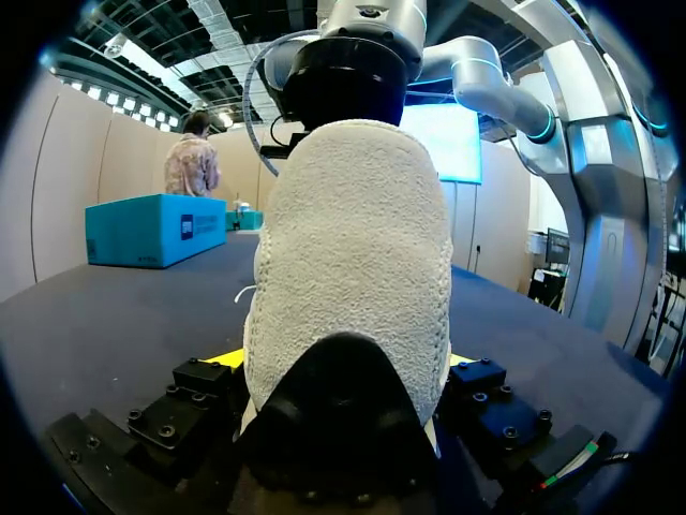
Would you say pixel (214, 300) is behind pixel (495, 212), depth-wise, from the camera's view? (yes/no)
No
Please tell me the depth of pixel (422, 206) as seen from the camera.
0.06 meters
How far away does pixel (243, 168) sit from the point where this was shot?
2.20 meters
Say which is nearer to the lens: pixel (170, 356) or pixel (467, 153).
Pixel (170, 356)
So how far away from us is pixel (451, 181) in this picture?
1.44 meters
